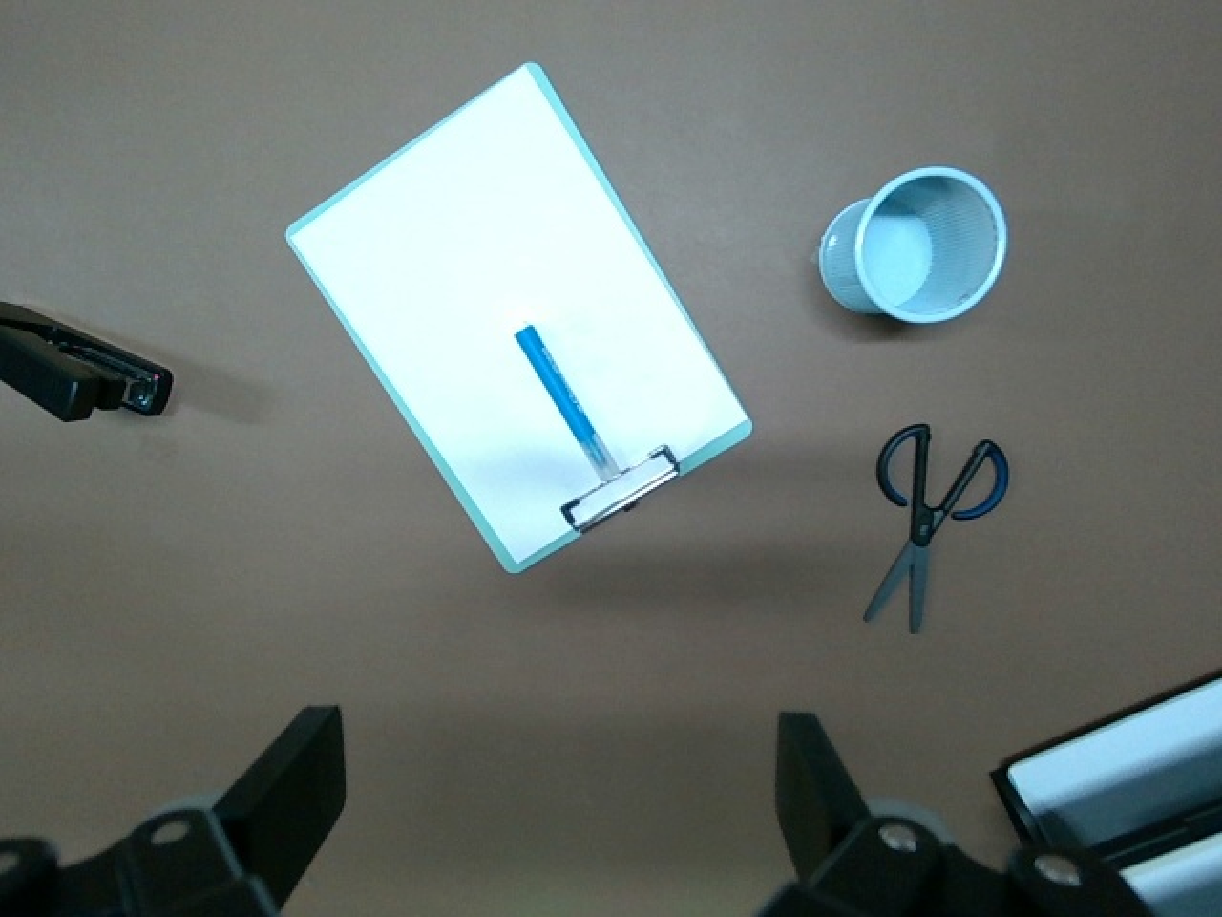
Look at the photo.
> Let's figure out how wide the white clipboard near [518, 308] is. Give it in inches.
8.7
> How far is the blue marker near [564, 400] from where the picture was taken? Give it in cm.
53.6
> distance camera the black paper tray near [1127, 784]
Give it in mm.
566
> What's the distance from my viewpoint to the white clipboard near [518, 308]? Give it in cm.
54.4
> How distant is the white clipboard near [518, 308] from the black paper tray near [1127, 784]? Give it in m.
0.592
